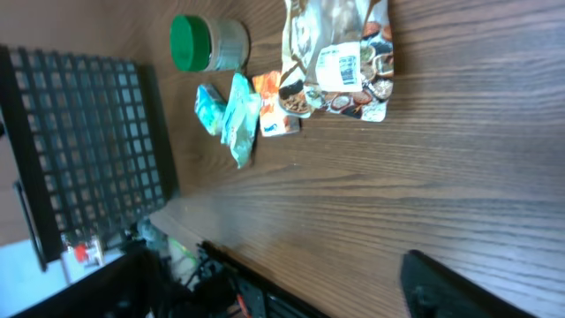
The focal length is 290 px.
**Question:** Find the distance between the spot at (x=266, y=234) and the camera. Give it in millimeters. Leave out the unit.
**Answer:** 453

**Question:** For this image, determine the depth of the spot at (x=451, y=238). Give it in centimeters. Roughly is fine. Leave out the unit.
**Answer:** 24

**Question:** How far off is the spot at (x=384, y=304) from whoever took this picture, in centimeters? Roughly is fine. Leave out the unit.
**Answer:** 31

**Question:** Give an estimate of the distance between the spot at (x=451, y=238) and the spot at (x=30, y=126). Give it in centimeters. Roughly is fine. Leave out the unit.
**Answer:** 63

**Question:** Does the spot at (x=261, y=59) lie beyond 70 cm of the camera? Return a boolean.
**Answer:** false

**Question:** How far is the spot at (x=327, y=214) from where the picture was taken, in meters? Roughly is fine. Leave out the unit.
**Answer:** 0.34

